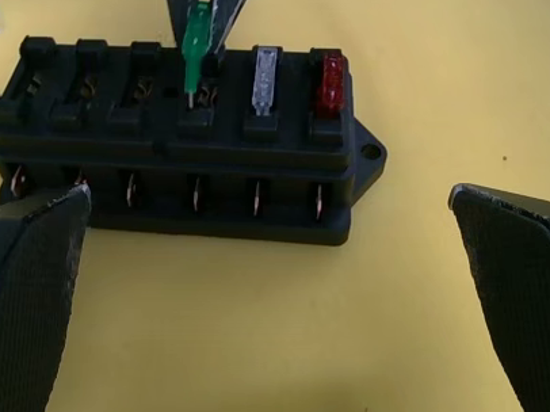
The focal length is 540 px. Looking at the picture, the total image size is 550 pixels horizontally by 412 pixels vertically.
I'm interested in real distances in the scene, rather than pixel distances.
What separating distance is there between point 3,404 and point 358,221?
9.6cm

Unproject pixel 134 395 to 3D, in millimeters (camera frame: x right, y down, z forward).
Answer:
(-29, 39, 111)

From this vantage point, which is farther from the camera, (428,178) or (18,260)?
(428,178)

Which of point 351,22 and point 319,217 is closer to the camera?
point 319,217

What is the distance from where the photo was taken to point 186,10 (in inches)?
4.46

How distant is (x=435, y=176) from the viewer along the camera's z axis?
147 mm

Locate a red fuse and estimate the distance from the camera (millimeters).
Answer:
(328, 83), 124 millimeters

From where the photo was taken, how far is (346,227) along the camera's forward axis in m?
0.132

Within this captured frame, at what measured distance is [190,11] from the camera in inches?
4.49

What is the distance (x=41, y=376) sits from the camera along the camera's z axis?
0.074 m

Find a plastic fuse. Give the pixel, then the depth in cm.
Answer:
(198,52), 11.6 cm

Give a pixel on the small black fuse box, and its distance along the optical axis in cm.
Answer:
(184, 145), 12.0 cm

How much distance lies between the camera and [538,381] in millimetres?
78

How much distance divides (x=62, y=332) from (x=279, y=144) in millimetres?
62

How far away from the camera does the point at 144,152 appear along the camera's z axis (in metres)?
0.123

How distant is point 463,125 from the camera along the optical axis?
0.512ft

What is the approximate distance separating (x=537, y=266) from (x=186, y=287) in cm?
7.7

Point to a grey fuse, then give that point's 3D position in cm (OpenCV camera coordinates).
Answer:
(266, 80), at (-0.2, -3.0, 12.5)

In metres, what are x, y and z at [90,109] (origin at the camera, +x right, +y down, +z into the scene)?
(-0.046, -0.024, 0.126)

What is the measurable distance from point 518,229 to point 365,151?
0.216ft
